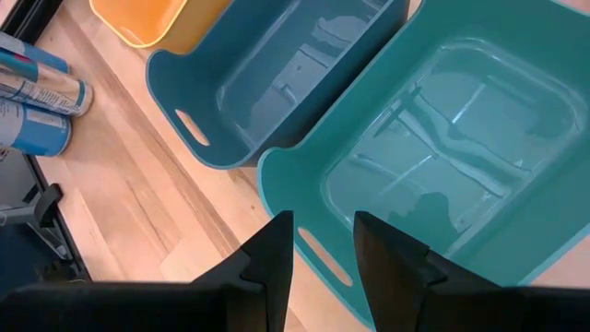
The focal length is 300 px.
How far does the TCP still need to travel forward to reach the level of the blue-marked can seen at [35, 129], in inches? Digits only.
10.5
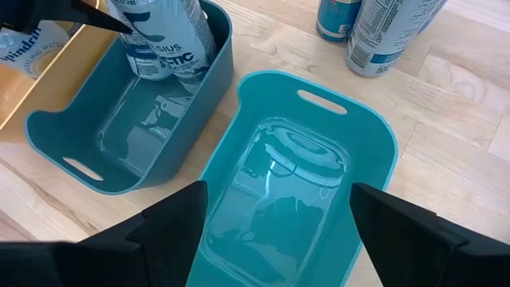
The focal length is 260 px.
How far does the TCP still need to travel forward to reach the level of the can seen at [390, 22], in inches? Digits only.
5.4
